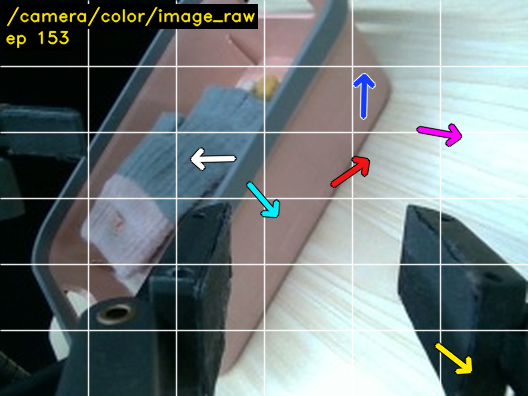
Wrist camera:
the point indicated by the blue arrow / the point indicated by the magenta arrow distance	2.7 in
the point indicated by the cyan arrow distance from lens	10.4 in
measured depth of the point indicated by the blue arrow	10.8 in
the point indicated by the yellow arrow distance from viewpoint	2.6 in
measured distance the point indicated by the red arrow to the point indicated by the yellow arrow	9.3 in
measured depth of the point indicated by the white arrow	11.8 in
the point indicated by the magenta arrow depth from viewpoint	10.1 in
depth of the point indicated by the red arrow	11.5 in
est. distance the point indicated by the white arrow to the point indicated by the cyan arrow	2.9 in
